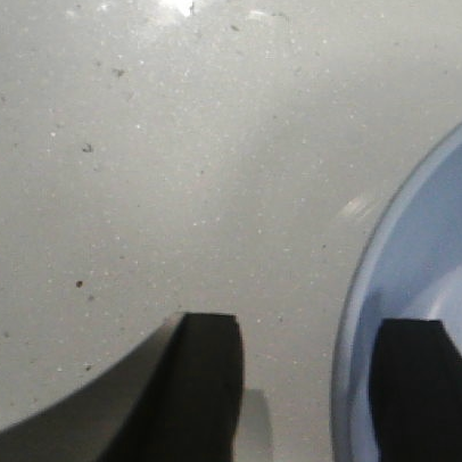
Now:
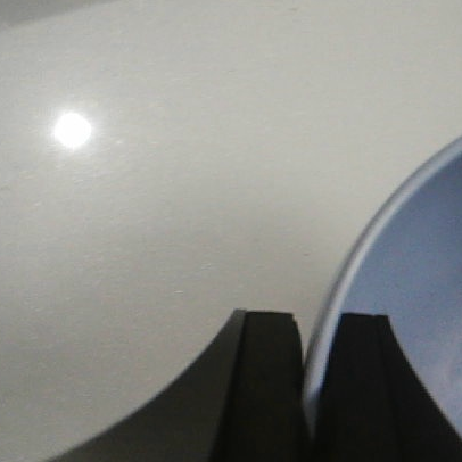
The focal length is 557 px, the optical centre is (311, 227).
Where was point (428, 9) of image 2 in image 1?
out of view
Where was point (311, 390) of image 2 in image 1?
moved
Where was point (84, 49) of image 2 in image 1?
out of view
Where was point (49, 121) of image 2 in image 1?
out of view
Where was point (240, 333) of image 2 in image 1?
on the gripper
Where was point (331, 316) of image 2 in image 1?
moved
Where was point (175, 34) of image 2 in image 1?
out of view
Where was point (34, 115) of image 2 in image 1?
out of view
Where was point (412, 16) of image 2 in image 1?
out of view
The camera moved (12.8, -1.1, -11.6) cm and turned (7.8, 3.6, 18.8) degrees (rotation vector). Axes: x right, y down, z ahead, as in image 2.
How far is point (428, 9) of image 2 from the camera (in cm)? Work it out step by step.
Same point in image 1: out of view, so can't triangulate
Estimated depth ≈ 34.2 cm
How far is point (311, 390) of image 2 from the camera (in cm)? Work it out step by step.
Same point in image 1: it moved, so can't triangulate
Estimated depth ≈ 9.6 cm
